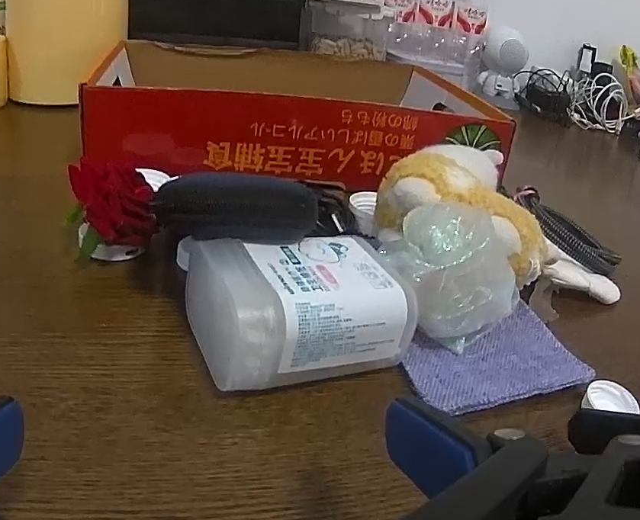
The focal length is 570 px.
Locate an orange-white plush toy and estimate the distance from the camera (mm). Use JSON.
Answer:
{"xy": [452, 190], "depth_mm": 302}

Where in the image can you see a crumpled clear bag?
(456, 266)

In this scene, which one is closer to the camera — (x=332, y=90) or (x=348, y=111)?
(x=348, y=111)

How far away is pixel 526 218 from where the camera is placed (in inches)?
11.50

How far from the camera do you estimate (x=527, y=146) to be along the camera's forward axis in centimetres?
67.8

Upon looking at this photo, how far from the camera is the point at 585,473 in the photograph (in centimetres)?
8.8

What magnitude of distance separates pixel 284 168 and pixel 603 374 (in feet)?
0.835

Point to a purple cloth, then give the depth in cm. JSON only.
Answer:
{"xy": [491, 365], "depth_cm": 25.8}

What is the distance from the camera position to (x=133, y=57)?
54.4cm

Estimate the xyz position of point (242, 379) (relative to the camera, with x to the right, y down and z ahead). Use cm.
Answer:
(-2.8, 4.4, 20.8)

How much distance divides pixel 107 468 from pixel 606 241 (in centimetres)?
41.8

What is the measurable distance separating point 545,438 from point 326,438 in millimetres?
98

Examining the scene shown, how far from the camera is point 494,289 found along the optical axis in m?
0.256

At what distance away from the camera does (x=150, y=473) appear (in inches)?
7.04

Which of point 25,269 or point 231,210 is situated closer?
point 231,210

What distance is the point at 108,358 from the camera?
22.5cm

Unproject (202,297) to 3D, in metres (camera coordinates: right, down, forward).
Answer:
(-0.047, 0.015, 0.224)

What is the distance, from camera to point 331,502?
18.3 cm

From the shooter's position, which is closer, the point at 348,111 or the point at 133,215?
the point at 133,215

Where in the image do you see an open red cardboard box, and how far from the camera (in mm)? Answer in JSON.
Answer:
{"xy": [285, 132], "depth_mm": 390}

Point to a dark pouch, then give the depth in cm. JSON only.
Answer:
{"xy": [236, 207], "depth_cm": 23.1}

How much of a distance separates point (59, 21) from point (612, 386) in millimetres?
565

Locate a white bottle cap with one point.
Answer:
(609,400)
